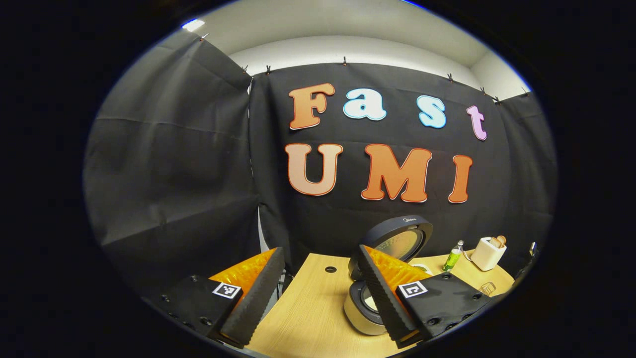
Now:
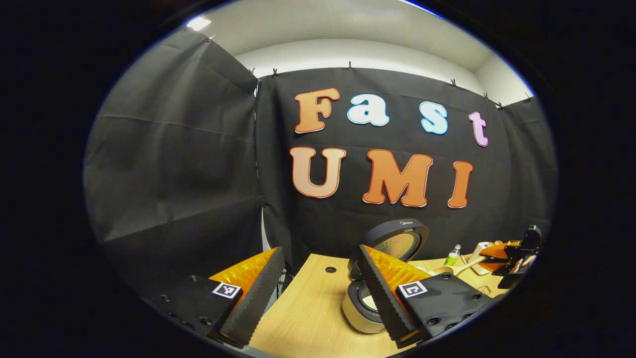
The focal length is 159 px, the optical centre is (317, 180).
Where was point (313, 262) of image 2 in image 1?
[313, 262]
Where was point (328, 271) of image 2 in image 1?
[328, 270]
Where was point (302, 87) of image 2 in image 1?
[296, 83]
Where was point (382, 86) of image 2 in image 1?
[378, 80]
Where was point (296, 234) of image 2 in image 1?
[294, 233]
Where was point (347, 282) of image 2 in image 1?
[348, 282]
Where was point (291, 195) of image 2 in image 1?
[288, 194]
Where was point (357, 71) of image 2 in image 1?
[352, 66]
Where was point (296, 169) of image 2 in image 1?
[292, 166]
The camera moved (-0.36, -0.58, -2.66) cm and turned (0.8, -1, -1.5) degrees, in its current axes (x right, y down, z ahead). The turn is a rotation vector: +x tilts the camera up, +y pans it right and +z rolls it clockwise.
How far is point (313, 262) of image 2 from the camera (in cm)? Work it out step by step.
Same point in image 1: (313, 262)
Lens distortion: too large to triangulate
Depth by eye ≈ 78.0 cm
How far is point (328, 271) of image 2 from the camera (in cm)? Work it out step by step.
Same point in image 1: (328, 270)
Lens distortion: too large to triangulate
Depth by eye ≈ 69.8 cm
